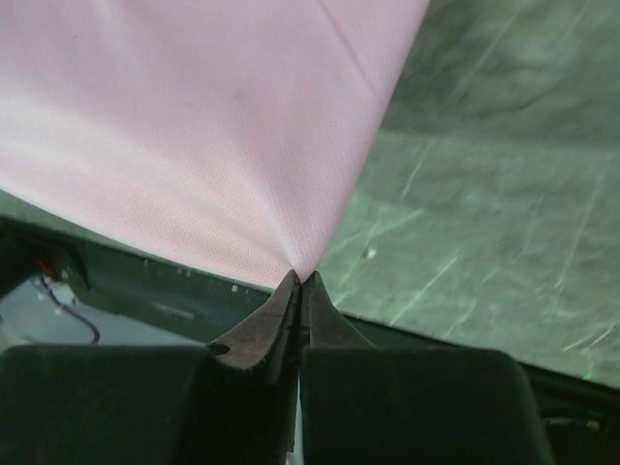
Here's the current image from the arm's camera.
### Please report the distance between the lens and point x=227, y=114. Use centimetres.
Approximately 16.9 cm.

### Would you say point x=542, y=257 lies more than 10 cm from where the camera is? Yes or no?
yes

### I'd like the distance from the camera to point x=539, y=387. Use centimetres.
Depth: 28.1 cm.

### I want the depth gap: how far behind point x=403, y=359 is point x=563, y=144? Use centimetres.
I'd say 14.6 cm.

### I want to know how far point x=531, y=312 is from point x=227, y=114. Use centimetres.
~22.2 cm

